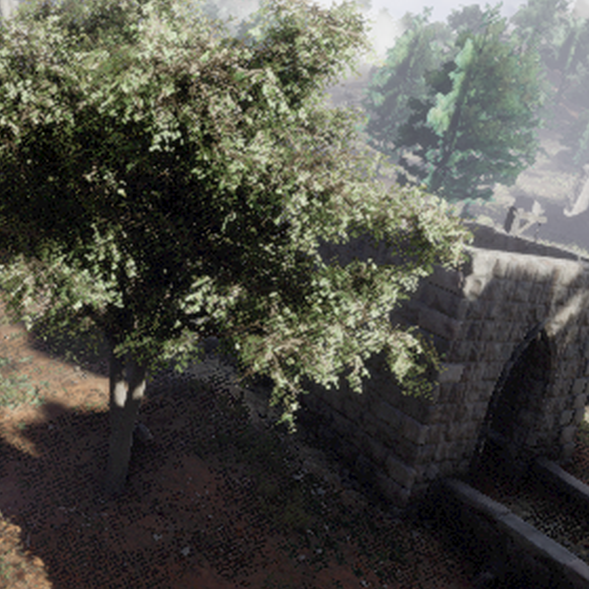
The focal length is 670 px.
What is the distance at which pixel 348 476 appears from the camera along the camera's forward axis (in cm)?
1448

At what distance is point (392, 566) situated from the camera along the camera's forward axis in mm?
12459

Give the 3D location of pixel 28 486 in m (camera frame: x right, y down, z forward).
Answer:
(-4.53, 3.20, 11.36)

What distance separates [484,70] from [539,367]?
673 inches

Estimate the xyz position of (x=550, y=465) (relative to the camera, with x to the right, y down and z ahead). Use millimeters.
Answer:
(5403, 3574, 16575)

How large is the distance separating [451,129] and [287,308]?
74.2 feet

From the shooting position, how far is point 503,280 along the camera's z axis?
44.6 ft

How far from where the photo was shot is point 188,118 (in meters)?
6.89

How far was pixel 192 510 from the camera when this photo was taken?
1163cm

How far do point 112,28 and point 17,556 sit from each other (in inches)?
309

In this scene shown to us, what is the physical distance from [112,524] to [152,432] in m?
2.67

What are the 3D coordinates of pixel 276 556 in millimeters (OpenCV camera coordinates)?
(-393, 4025, 11427)

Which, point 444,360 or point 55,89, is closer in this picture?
point 55,89

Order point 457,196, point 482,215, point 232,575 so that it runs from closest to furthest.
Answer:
point 232,575 < point 457,196 < point 482,215

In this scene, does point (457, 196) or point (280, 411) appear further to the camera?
point (457, 196)

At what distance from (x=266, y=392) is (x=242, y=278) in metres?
7.60

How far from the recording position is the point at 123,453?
37.0 ft

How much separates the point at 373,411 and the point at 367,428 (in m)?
0.39

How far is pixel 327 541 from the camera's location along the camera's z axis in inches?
482

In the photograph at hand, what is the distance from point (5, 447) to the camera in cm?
1224

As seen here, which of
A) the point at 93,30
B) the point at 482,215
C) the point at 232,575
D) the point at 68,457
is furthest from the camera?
the point at 482,215

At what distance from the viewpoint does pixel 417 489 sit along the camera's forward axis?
46.2ft

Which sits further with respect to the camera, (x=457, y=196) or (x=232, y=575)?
(x=457, y=196)
